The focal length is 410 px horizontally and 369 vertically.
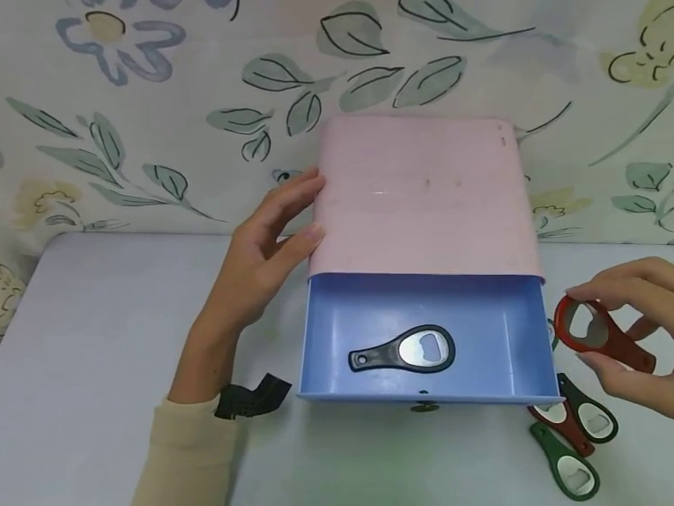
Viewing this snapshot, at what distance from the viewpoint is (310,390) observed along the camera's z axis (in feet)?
1.088

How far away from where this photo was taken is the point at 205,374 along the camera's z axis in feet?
1.167

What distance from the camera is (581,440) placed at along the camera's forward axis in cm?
43.4

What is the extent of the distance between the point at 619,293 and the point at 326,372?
0.225m

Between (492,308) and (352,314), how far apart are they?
0.419 feet

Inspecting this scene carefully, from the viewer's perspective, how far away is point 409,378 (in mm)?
336

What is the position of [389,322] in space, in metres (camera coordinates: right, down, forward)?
(0.047, 0.069, 0.362)

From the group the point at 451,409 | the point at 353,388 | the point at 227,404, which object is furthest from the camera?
the point at 451,409

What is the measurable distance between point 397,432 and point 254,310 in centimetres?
24.5

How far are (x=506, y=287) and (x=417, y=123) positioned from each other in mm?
196

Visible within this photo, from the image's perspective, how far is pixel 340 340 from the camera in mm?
355

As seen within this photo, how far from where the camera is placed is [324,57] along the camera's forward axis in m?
0.356

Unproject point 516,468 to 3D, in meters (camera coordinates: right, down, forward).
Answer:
(0.196, 0.264, 0.422)

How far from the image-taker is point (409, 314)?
365 millimetres

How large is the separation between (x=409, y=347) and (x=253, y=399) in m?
0.149

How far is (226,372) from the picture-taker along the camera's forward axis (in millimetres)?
380

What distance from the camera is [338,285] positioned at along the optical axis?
0.371 m

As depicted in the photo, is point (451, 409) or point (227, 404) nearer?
point (227, 404)

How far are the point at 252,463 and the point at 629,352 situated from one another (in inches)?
15.37

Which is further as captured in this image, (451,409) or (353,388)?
(451,409)

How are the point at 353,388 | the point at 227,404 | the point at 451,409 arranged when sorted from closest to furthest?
the point at 353,388, the point at 227,404, the point at 451,409

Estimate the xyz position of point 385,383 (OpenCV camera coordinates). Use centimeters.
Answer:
(4.0, 12.0, 33.2)
